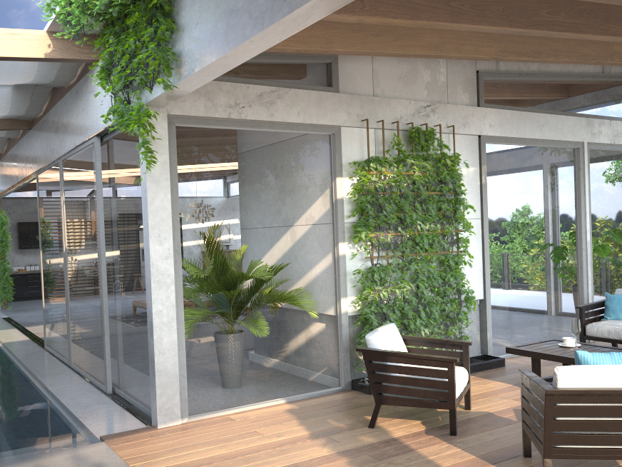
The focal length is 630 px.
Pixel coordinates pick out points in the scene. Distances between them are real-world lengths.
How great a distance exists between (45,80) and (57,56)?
4.35ft

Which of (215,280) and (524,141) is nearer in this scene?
(215,280)

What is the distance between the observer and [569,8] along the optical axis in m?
6.13

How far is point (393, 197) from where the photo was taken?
644cm

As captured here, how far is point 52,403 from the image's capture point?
6568 mm

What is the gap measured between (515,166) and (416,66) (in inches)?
74.7

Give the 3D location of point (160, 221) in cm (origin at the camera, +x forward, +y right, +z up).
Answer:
(531, -127, 10)

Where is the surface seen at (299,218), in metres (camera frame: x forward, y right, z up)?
(6.13, -0.11, 0.14)

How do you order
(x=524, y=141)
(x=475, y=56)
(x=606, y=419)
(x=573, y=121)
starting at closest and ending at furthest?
(x=606, y=419)
(x=475, y=56)
(x=524, y=141)
(x=573, y=121)

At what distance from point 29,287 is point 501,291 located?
1490 centimetres

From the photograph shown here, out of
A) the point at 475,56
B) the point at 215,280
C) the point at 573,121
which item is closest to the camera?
the point at 215,280

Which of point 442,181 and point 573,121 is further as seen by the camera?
point 573,121

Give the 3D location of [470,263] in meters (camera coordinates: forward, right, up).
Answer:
(7.01, 1.75, -0.33)

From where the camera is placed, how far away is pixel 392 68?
6.78m

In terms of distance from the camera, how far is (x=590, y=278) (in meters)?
8.51

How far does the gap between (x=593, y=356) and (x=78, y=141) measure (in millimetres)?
5786

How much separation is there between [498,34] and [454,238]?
88.3 inches

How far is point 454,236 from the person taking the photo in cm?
707

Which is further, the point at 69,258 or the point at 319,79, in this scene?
the point at 69,258

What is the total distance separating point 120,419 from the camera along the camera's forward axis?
18.6 ft

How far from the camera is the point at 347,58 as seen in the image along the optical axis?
6.46 m

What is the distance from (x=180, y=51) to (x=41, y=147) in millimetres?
5522

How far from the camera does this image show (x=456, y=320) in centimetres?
693
